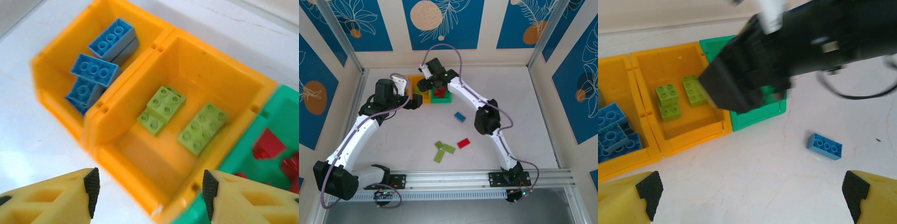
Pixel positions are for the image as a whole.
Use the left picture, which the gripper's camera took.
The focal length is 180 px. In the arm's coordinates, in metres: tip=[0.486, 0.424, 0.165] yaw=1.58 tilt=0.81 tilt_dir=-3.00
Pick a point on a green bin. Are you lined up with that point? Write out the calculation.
Green bin: at (261, 126)
Spot straight below the gripper: (166, 176)
Offset right in the image ≈ 0.088 m
Offset up in the image ≈ 0.042 m
Image right, in the arm's axes = (cos(yaw), sin(yaw)) = (cos(1.58), sin(1.58)) = (-0.009, 1.000)
Image up, in the arm's axes = (-sin(yaw), cos(yaw)) = (-1.000, -0.009)
Move = offset right × image right + offset up × image up = 0.088 × (-0.009, 1.000) + 0.042 × (-1.000, -0.009) = (-0.043, 0.088) m
Target = tip + move = (0.486, 0.424) + (-0.043, 0.088) = (0.443, 0.512) m
Length of the move = √((-0.043)² + 0.088²) = 0.098 m
Lined up (within 0.02 m)? 0.098 ≥ 0.02, so no
